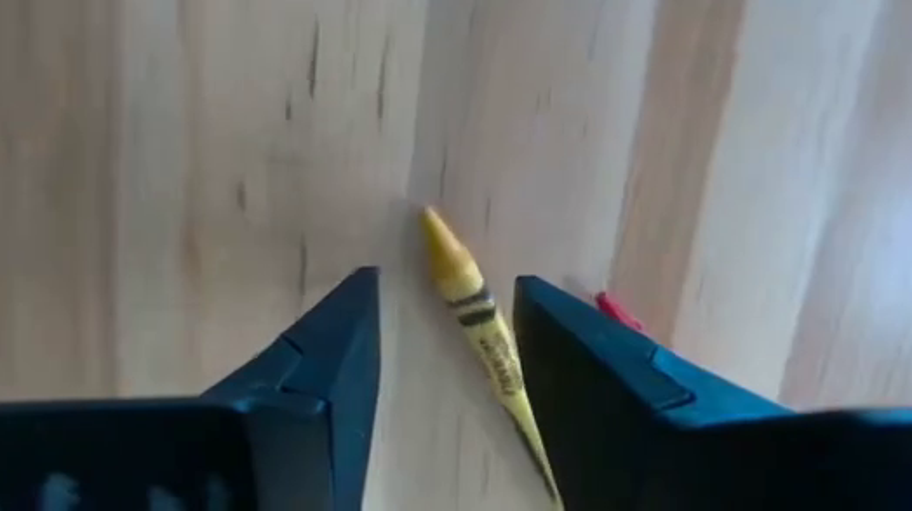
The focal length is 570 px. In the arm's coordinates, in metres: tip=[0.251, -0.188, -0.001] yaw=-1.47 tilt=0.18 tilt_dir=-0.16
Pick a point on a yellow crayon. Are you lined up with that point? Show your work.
Yellow crayon: at (460, 284)
Where the gripper would land: (458, 281)
Offset right in the image: about 0.000 m
Offset up in the image: about -0.001 m
Image right, in the arm's axes = (cos(yaw), sin(yaw)) = (cos(-1.47), sin(-1.47)) = (0.101, -0.995)
Image up, in the arm's axes = (-sin(yaw), cos(yaw)) = (0.995, 0.101)
Move = offset right * image right + offset up * image up = 0.000 * (0.101, -0.995) + (-0.001) * (0.995, 0.101) = (-0.001, 0.000) m
New position = tip + move = (0.251, -0.188) + (-0.001, 0.000) = (0.250, -0.188) m
Distance to move = sqrt((-0.001)^2 + 0.000^2) = 0.001 m
Lined up (within 0.02 m)? 0.001 < 0.02, so yes
